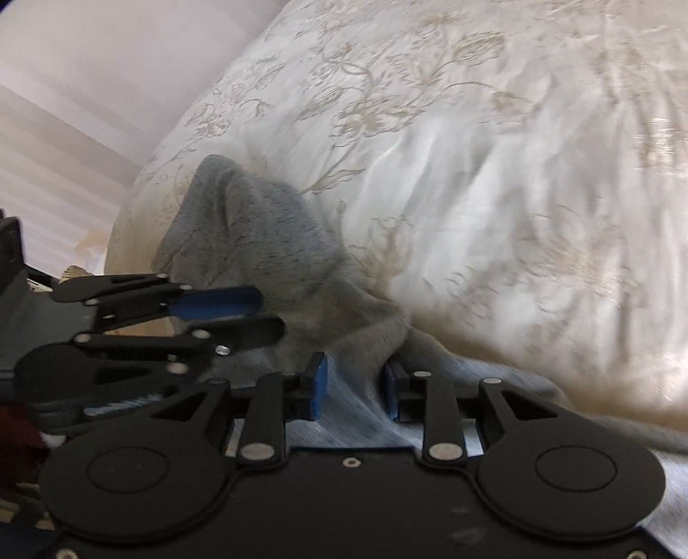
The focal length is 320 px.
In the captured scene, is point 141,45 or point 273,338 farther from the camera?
point 141,45

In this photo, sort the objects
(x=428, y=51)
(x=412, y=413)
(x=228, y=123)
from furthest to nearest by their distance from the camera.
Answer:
(x=228, y=123) → (x=428, y=51) → (x=412, y=413)

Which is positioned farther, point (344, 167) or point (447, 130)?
point (344, 167)

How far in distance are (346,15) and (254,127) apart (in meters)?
0.25

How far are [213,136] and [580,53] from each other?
0.49 m

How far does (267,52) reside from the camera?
46.7 centimetres

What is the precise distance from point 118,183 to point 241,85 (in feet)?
3.23

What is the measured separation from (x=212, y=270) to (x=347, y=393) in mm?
204

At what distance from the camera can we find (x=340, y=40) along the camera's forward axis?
0.35 m

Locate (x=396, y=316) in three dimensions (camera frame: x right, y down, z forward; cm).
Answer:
(2.2, 1.7, 15.6)

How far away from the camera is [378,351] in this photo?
0.13 metres

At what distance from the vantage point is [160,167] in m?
0.47

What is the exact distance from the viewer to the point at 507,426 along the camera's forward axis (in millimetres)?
62

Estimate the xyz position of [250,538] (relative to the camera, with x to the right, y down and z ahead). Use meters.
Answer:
(-0.015, 0.038, 0.035)

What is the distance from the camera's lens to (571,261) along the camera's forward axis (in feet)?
0.47

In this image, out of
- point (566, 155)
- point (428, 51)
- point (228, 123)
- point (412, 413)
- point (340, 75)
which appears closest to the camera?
point (412, 413)

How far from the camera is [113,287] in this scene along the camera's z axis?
163 mm

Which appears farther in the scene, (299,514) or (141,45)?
(141,45)

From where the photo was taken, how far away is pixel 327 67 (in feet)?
1.10

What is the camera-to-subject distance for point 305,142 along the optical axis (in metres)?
0.30

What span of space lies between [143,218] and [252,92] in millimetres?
267

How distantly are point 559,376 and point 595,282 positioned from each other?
0.05 meters

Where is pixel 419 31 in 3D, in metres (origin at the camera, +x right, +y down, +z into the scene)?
(0.075, -0.279, 0.271)
